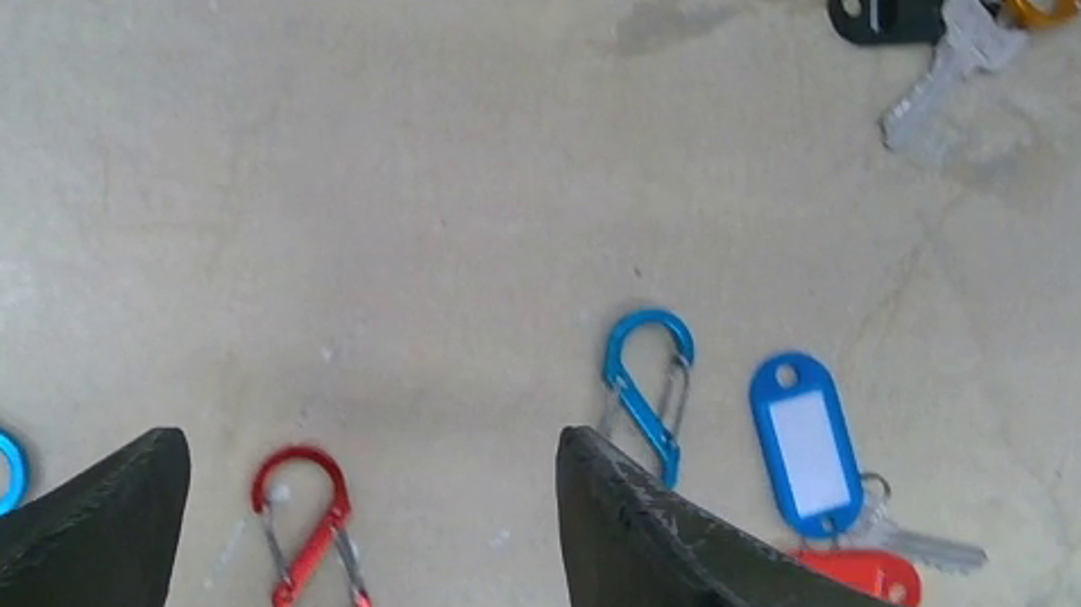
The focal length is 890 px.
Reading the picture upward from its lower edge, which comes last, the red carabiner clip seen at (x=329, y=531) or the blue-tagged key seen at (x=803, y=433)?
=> the blue-tagged key
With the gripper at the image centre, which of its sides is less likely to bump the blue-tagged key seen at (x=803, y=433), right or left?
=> left
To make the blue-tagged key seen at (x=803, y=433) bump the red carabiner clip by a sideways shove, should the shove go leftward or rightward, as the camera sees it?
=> leftward
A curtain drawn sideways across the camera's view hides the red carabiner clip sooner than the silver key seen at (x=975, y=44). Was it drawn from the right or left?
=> left
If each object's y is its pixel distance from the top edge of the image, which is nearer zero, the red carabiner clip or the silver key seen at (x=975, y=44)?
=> the silver key
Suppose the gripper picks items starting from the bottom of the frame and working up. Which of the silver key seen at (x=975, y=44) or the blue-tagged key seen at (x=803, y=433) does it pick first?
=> the blue-tagged key
